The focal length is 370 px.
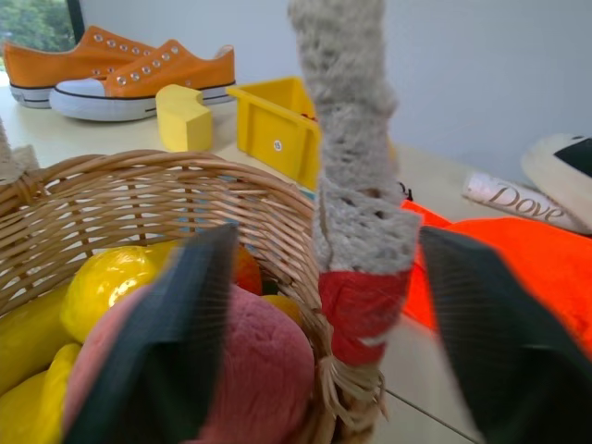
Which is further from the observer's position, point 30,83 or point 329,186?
point 30,83

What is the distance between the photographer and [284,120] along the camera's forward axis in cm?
39.3

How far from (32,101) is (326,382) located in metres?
0.58

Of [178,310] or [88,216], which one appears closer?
[178,310]

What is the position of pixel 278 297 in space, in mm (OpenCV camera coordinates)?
(-7, 43, 208)

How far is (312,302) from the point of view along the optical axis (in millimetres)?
209

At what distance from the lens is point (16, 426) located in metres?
0.14

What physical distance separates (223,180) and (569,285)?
0.24 m

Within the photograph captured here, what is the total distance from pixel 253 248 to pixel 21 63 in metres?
0.46

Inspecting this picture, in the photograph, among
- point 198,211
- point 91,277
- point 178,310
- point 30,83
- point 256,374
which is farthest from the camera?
point 30,83

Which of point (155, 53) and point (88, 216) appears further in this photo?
point (155, 53)

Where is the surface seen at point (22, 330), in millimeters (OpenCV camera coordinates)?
(-132, 54, 178)

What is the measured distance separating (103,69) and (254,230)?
44.8 centimetres

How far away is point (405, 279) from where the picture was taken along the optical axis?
0.258ft

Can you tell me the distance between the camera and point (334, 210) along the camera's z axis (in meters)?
0.08

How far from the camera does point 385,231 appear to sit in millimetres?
74

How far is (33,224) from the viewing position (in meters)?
0.19

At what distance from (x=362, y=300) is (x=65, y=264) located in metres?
0.20

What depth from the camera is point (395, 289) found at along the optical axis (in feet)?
0.26

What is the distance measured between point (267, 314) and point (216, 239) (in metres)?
0.05

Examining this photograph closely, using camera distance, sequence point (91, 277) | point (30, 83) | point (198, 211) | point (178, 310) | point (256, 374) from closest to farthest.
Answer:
point (178, 310)
point (256, 374)
point (91, 277)
point (198, 211)
point (30, 83)

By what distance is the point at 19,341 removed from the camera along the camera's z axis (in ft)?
0.57

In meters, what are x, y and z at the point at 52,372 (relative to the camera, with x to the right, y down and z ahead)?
(-0.098, 0.062, 0.148)
